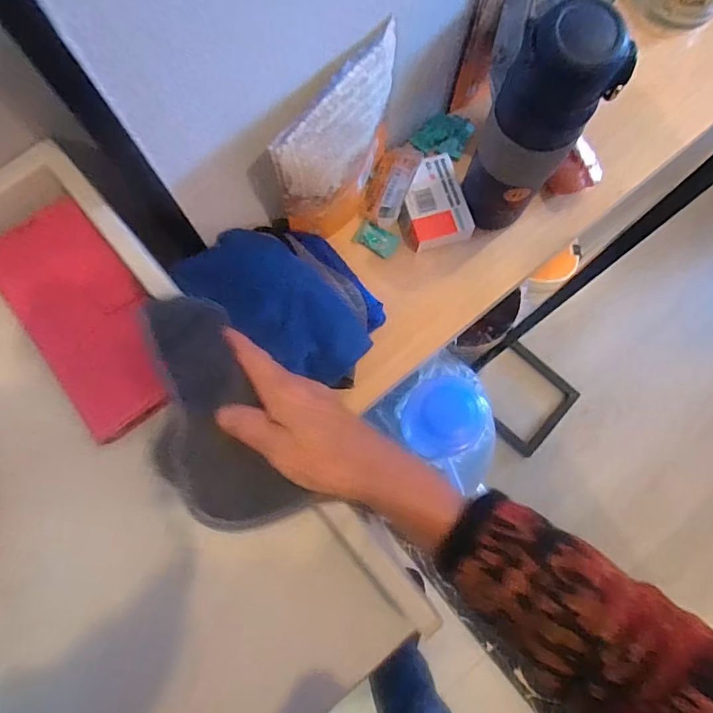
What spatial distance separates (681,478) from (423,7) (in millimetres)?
1039

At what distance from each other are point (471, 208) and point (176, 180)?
0.280 m

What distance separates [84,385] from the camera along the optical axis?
1.089ft

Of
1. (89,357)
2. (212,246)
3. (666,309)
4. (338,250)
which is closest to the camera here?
(89,357)

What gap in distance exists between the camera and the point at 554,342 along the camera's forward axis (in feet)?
3.579

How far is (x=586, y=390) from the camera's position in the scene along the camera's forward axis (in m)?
1.081

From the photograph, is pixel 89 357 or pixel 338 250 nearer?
pixel 89 357

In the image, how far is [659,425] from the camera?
41.45 inches

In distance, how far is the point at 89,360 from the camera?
333 millimetres

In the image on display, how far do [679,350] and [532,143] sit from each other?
864 mm

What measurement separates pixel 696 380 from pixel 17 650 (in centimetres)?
117.2

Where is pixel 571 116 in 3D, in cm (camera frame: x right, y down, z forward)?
(15.5, -17.3, 36.1)

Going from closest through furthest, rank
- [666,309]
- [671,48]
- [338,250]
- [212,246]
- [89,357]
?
[89,357] < [212,246] < [338,250] < [671,48] < [666,309]

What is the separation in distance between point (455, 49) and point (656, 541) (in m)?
1.008

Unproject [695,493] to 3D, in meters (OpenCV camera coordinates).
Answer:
(0.692, 0.280, 1.024)

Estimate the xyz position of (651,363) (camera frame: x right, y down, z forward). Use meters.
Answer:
(0.624, 0.015, 1.061)

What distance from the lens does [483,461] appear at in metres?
0.748

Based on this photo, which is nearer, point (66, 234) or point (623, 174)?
point (66, 234)

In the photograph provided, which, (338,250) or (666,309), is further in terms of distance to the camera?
(666,309)

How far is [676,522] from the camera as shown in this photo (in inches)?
40.37

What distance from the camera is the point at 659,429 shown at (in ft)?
3.453

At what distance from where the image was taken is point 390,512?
27.1 cm

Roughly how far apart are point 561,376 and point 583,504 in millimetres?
271
